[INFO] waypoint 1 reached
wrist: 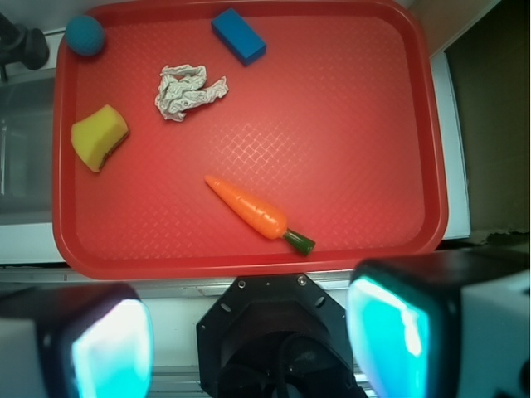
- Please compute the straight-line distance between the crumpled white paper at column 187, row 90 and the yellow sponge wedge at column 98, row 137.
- roughly 9.8 cm
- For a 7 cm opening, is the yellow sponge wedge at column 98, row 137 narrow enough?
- yes
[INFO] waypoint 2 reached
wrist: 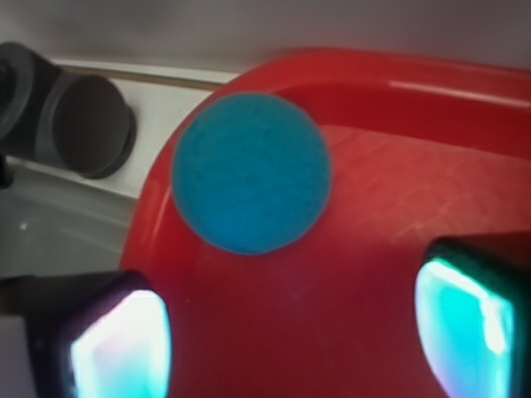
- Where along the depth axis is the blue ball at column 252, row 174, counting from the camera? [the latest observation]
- roughly 8.5 cm
